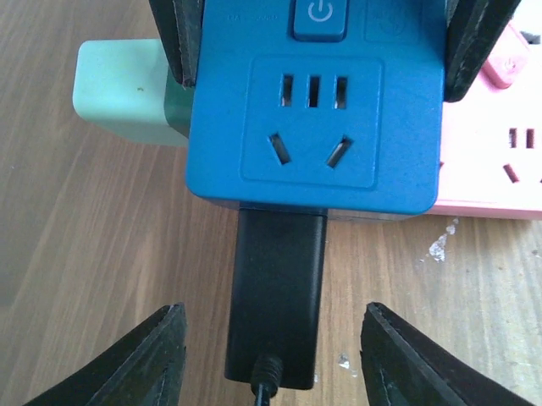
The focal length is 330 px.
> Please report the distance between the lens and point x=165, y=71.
10 centimetres
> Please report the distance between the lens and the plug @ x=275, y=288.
9 centimetres
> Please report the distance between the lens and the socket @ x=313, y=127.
8 centimetres
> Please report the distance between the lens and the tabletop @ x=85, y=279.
17 centimetres
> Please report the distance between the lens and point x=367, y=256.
16 centimetres
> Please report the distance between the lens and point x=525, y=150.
13 centimetres
